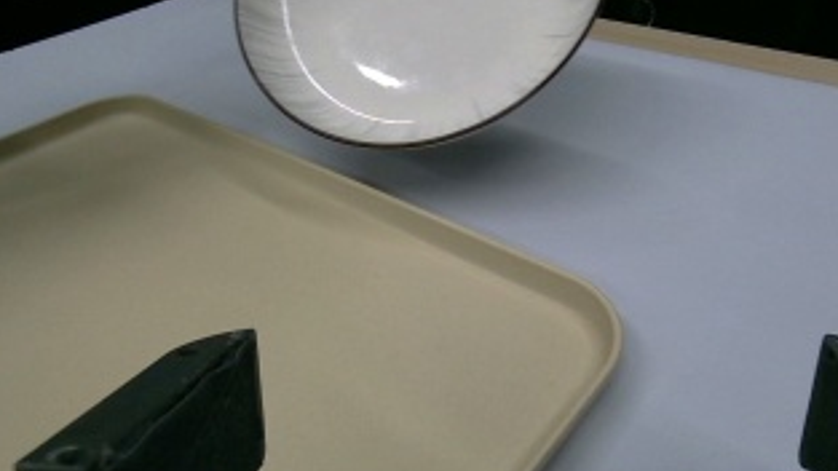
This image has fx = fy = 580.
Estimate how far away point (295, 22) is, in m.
0.304
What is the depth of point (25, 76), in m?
0.460
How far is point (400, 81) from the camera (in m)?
0.296
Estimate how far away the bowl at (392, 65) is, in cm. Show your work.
True size: about 15.5 cm
Edge pixels: (250, 66), (558, 66)
Apparent size = 558 - 250 = 308 px
Distance from the camera = focal length * true size / apparent size = 580 * 15.5 / 308 = 29.2 cm
